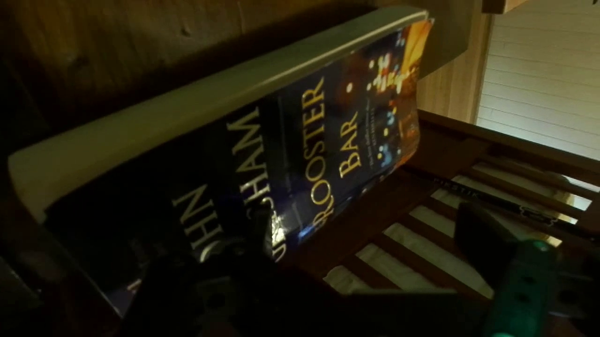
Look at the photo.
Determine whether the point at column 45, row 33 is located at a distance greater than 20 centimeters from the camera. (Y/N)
N
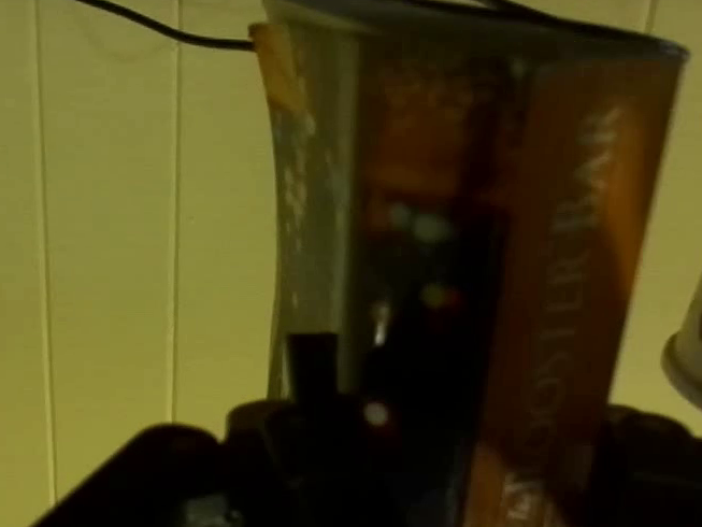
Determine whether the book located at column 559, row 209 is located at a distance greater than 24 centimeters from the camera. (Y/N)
N
